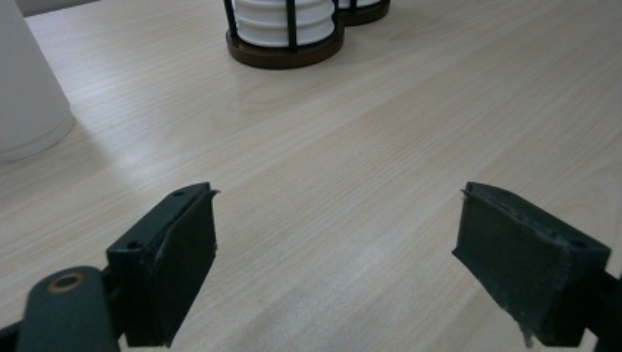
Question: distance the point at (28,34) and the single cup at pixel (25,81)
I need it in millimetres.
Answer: 28mm

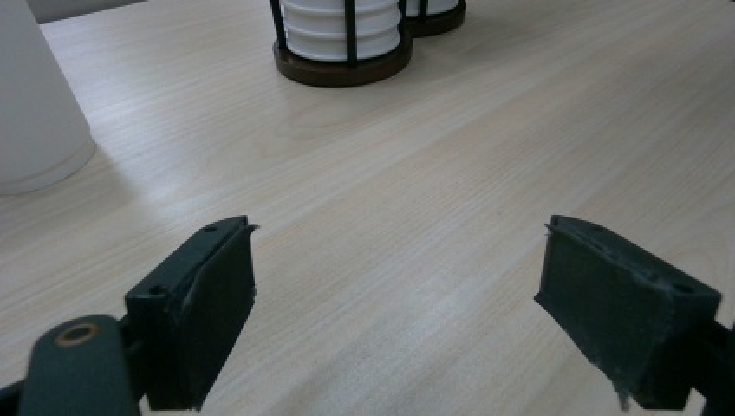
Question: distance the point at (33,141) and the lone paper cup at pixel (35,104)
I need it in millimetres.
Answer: 18mm

